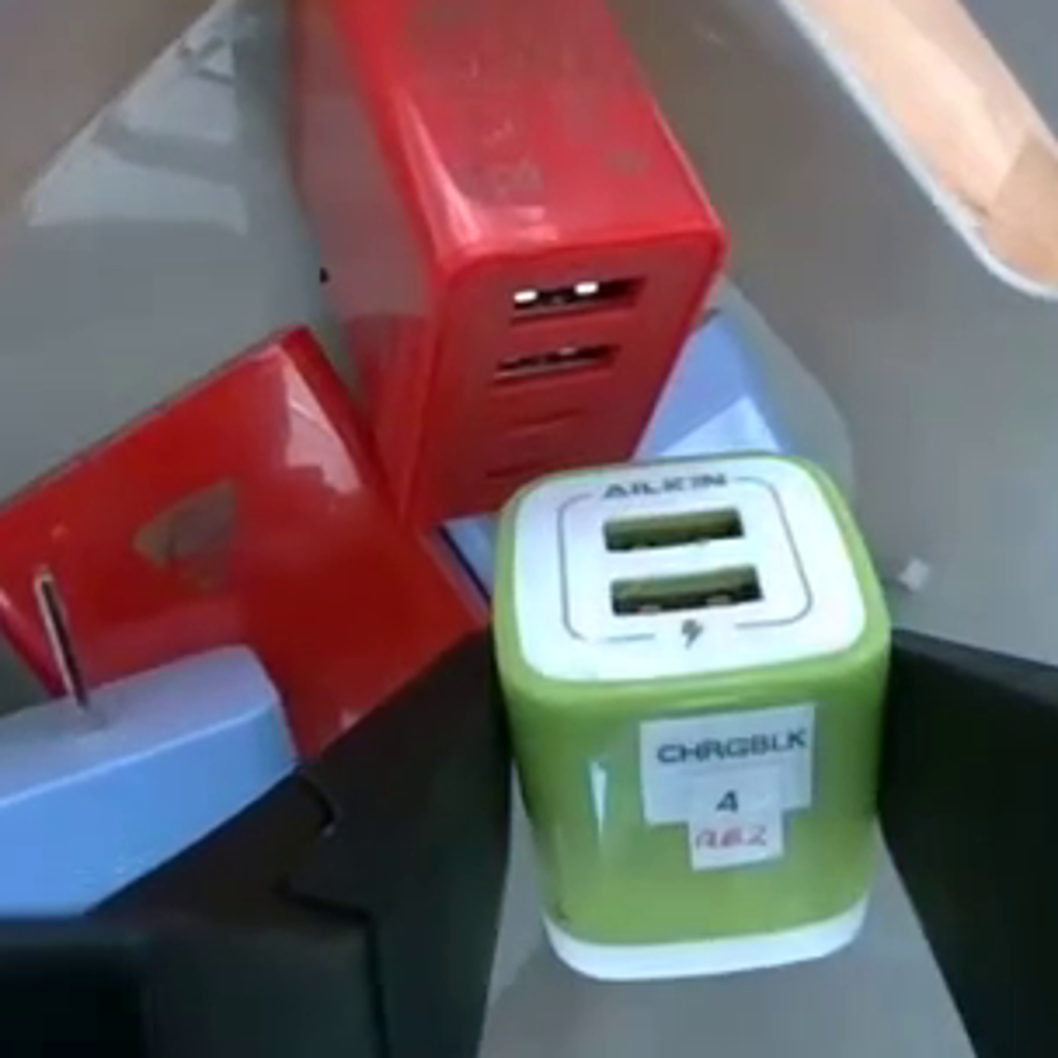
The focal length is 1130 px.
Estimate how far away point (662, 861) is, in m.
0.096
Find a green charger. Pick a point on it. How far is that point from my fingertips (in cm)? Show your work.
Where the fingertips would meet: pixel (703, 683), depth ≈ 10.9 cm
Green charger: pixel (683, 708), depth ≈ 8.9 cm
Ahead = object depth − fingertip depth = 8.9 − 10.9 = -2.0 cm
Right of the fingertips ≈ -0.3 cm
Down from the fingertips ≈ -0.1 cm
Distance = √(ahead² + right² + down²) = √((-2.0)² + (-0.3)² + (-0.1)²) = 2.0 cm
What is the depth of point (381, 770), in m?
0.074
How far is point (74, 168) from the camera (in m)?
0.140
